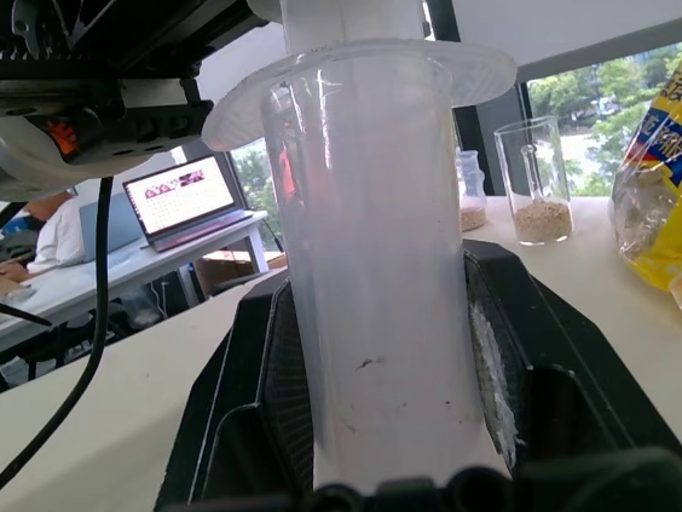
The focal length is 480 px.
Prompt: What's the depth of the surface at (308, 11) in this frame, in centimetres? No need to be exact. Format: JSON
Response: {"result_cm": 8}

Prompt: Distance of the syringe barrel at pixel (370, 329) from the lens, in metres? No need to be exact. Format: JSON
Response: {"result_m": 0.08}

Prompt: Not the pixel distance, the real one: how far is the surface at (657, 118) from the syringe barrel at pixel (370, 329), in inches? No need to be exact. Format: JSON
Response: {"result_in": 12}

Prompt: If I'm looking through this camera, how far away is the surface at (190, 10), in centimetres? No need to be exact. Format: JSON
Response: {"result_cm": 9}

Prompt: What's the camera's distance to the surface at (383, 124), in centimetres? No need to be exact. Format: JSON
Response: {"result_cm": 8}

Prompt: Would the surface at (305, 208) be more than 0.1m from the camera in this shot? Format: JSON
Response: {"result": false}

